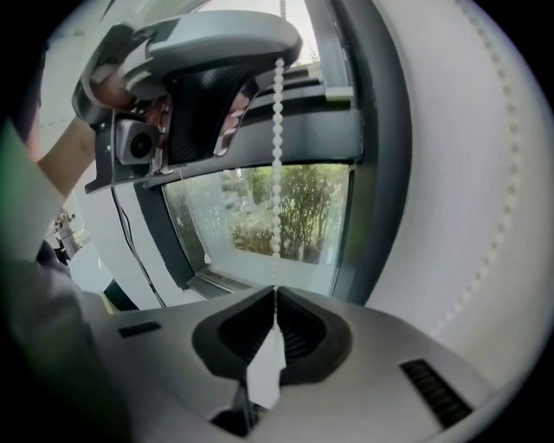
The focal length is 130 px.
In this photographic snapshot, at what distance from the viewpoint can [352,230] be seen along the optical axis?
0.686 ft

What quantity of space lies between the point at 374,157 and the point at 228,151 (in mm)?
215

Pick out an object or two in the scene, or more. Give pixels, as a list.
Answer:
- window glass (286, 207)

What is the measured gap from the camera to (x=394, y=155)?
0.283 feet

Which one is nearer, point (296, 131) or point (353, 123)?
point (353, 123)

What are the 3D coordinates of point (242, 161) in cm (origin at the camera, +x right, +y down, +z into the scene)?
(-6.1, -10.0, 20.2)

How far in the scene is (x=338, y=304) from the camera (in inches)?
2.70

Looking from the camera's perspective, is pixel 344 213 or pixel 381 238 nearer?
pixel 381 238

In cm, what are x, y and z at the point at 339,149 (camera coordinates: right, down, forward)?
(7.7, -9.3, 14.6)

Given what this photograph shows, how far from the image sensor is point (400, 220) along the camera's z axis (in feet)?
0.343

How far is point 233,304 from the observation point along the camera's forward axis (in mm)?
69

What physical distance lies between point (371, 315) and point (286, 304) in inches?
2.28

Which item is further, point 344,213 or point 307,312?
point 344,213

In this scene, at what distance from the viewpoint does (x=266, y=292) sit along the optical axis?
0.095 meters

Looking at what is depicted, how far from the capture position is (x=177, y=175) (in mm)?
278

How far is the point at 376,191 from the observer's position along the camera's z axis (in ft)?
0.346

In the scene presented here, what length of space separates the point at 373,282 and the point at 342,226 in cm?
15.4

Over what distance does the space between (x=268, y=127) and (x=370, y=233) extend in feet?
0.630
